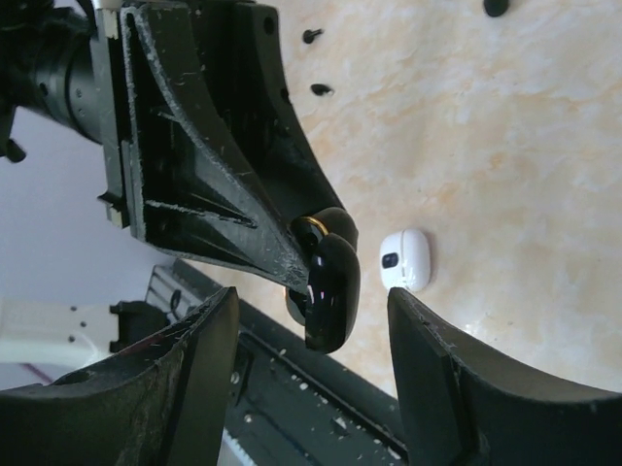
- how much further back is the surface at (178,309) compared to the surface at (124,340)
Give it in inches. Leave out the unit.
= 8.8
- What's the 3D distance the surface at (590,200) to the surface at (460,92)? Give it in inches. Leave out the unit.
= 5.8
- How far back from the lens is the surface at (590,200)? Give it in inches. Leave out the unit.
= 10.4
- Say which is more distant from the camera: the surface at (460,92) or the surface at (276,196).
= surface at (460,92)
- What's the camera depth reading for the surface at (50,256)? Give it in inches. Leave out the unit.
= 28.4
- Depth estimate for the surface at (609,274), please. Give it in inches. Leave out the unit.
= 9.7
